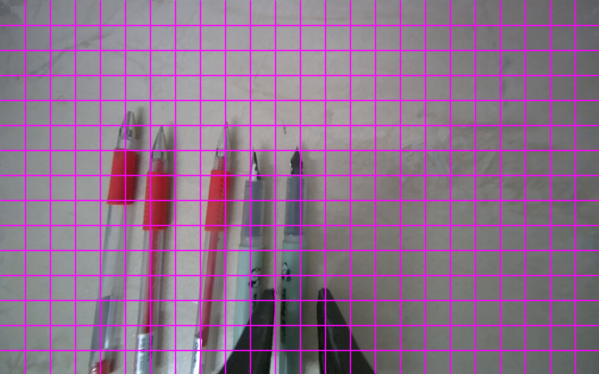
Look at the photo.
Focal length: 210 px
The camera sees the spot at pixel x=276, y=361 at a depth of 10.1 centimetres.
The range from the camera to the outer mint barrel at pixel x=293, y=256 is 9.9 centimetres.
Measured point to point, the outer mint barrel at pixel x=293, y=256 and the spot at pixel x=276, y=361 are 4.9 centimetres apart.
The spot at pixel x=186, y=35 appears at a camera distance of 13.5 centimetres.
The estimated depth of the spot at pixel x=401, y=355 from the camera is 9.6 centimetres.
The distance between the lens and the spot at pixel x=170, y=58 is 13.4 centimetres.
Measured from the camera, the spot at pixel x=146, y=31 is 14.0 centimetres away.
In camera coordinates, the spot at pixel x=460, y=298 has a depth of 9.6 centimetres.
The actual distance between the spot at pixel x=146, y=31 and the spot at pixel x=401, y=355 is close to 22.7 centimetres.
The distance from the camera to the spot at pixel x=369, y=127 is 11.1 centimetres.
